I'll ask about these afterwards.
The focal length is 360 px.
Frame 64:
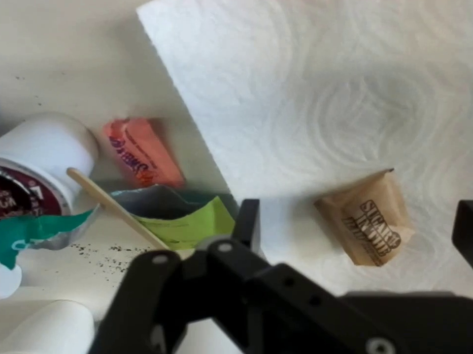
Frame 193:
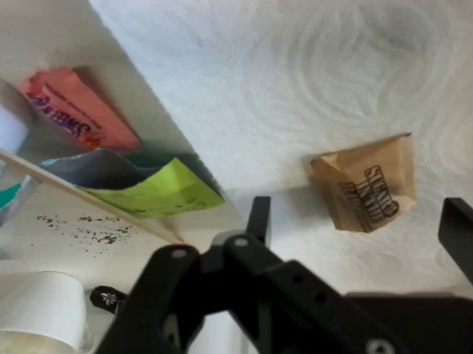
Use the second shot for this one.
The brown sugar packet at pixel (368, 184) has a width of 1.7 inches.
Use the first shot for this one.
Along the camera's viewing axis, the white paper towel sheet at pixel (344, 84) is 6.5 inches out.
